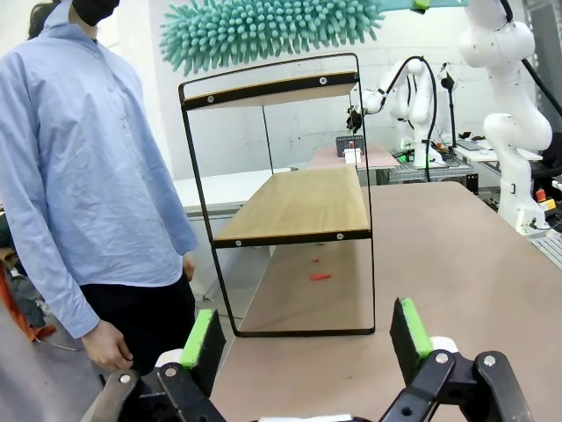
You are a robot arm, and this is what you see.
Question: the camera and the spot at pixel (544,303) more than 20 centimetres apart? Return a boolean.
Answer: True

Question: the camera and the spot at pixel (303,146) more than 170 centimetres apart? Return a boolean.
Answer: True

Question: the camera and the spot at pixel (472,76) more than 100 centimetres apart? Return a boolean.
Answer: True

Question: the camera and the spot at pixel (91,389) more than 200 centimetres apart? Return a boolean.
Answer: False

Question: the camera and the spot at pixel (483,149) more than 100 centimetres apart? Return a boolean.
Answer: True

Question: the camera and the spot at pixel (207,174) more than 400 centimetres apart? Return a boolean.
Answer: False

